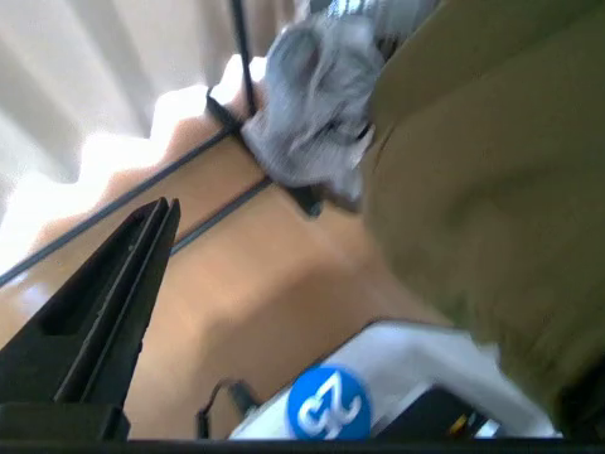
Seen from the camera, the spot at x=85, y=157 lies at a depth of 34.2 in.
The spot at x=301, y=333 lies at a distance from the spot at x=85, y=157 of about 23.2 in.
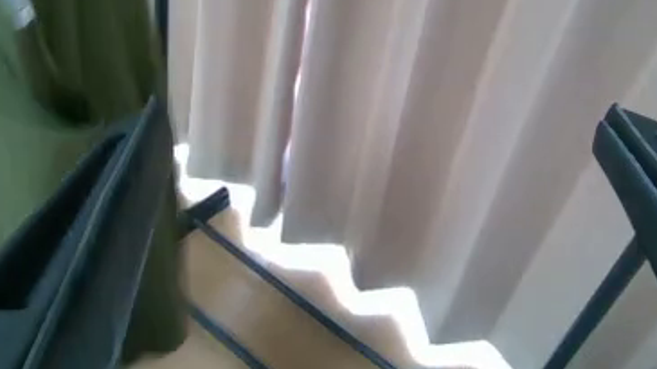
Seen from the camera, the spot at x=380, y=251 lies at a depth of 43.5 in.
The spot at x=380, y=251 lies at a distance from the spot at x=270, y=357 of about 10.6 in.
